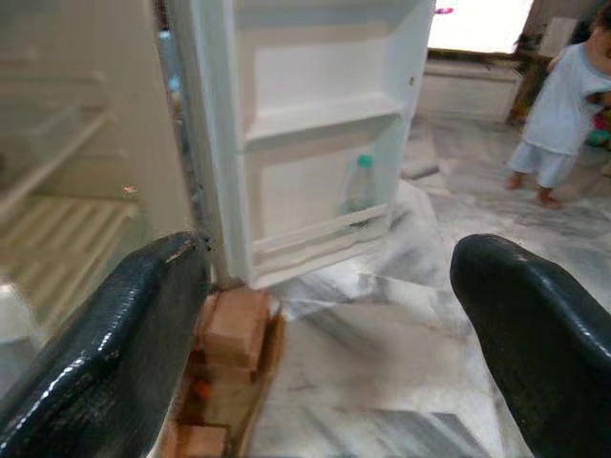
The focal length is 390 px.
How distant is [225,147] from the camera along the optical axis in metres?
0.644

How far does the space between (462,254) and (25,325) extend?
326 millimetres

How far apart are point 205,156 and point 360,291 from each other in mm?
694

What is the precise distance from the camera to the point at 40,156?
44.6 cm

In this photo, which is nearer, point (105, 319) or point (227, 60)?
point (105, 319)

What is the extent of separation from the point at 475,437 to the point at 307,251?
57.0 cm

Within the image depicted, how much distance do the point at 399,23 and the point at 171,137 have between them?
1.367 feet

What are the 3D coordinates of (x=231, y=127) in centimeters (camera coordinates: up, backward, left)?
(15.9, -61.1, 12.0)

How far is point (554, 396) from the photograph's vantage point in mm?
68

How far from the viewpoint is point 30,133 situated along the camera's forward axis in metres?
0.450

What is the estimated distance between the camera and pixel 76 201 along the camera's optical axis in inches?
26.68

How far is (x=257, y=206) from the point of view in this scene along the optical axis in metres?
0.761

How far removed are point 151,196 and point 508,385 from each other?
71.4cm

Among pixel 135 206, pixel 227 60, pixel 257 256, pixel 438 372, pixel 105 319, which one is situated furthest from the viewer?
pixel 438 372

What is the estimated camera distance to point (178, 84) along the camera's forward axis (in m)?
0.609

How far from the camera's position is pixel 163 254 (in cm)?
7.8

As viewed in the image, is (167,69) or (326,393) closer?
(167,69)

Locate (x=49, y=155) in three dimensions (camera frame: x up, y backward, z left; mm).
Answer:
(87, -458, 306)

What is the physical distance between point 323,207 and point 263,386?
43.9 centimetres

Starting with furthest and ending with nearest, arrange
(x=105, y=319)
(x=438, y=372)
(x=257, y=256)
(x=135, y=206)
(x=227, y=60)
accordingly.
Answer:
(x=438, y=372) → (x=257, y=256) → (x=135, y=206) → (x=227, y=60) → (x=105, y=319)

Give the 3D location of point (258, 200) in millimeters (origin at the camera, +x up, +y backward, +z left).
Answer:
(53, -746, 95)

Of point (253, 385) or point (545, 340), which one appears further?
point (253, 385)

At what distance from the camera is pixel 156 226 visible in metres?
0.754
